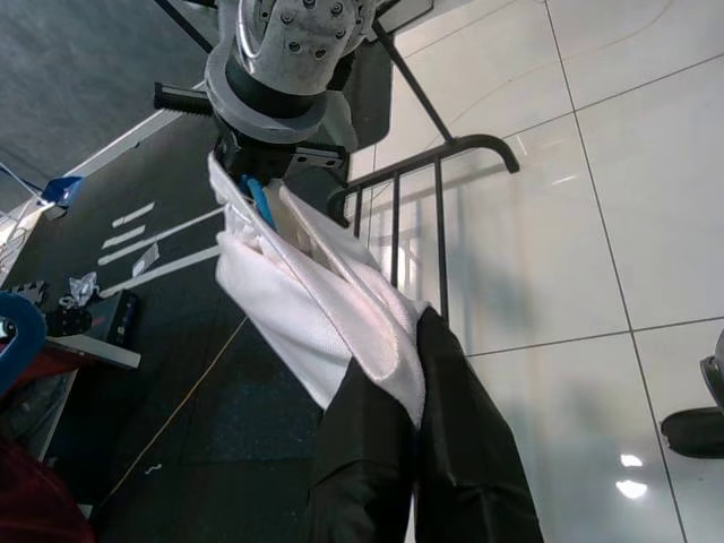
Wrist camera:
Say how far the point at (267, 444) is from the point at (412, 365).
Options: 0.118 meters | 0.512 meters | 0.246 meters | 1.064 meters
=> 1.064 meters
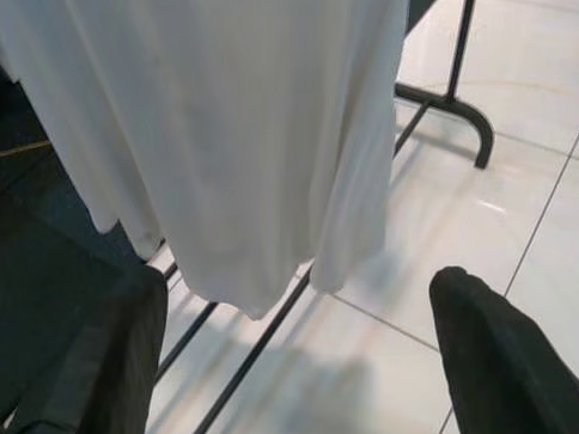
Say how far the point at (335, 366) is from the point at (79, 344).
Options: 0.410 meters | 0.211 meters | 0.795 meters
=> 0.795 meters
